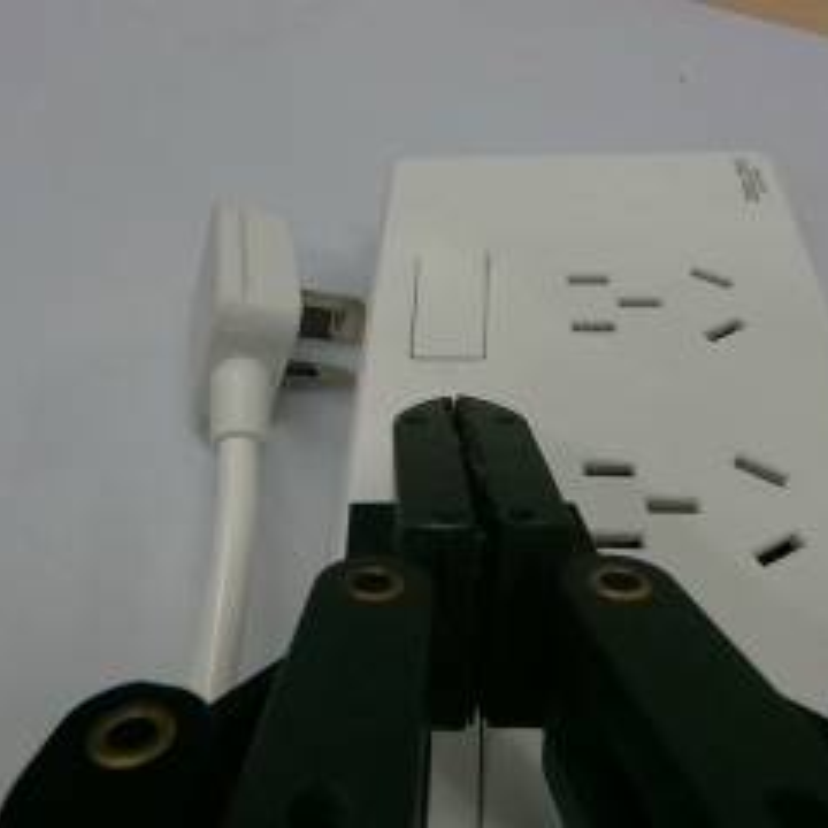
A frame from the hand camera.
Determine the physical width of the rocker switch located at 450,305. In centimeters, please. 1.3 centimetres.
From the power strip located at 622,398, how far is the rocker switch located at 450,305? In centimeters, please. 3.7 centimetres.
